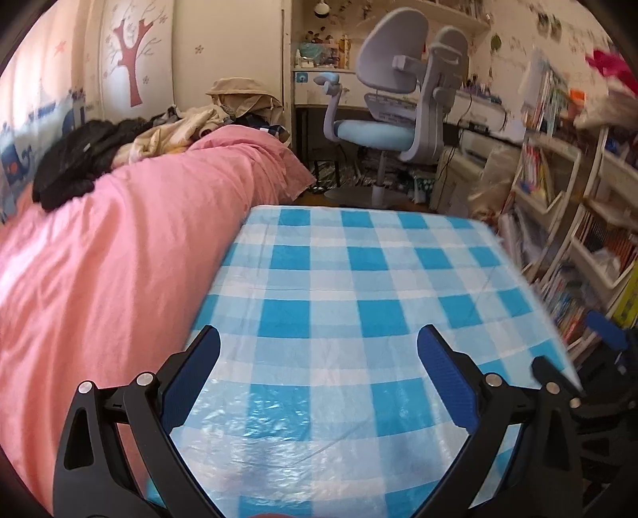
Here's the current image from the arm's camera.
> Is the blue-and-white checked plastic cloth at (359, 287) in excess of 800 millimeters from the lens? True or false?
False
> How far does the pink bed at (119, 238) lie from the point of view of this shot?
292 millimeters
> I'm trying to tell which is farther from the camera, the spot at pixel (237, 438) or the spot at pixel (224, 175).
The spot at pixel (224, 175)
> Give me the range from the camera to the spot at pixel (440, 307).
286 millimeters
> How big is the depth gap between the spot at pixel (353, 49) and the spot at pixel (180, 371)?
1052 millimeters
> From this vantage point, how far off is the spot at pixel (205, 124)?
695 millimeters
> What's the depth of the spot at pixel (283, 325) in this frame?
263 millimeters
> Give the 3D distance separating the spot at pixel (205, 124) and the blue-and-white checked plastic cloth at (359, 287).
770 millimeters
